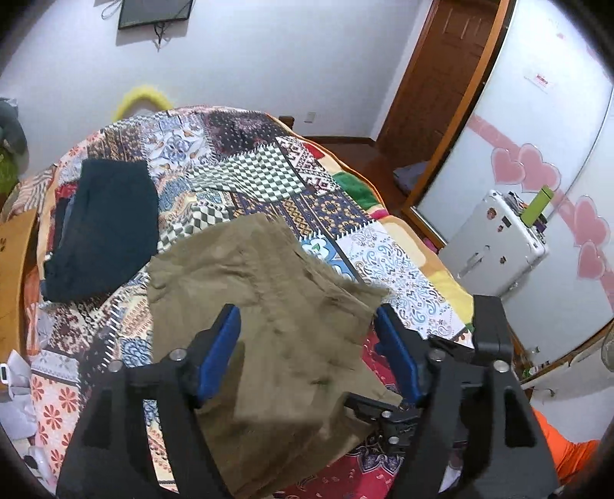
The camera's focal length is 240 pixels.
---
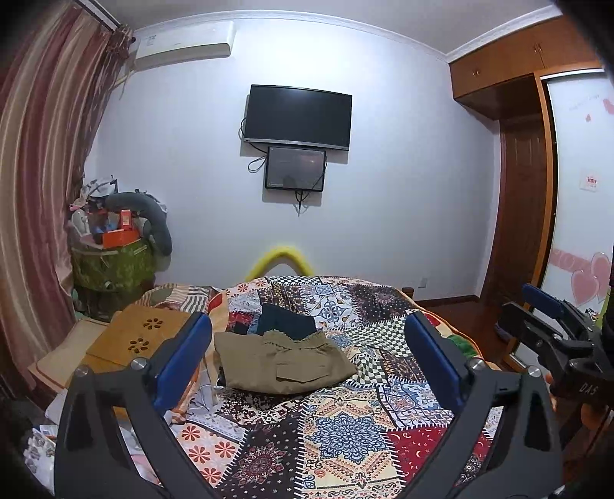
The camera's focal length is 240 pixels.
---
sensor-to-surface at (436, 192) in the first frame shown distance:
52 in.
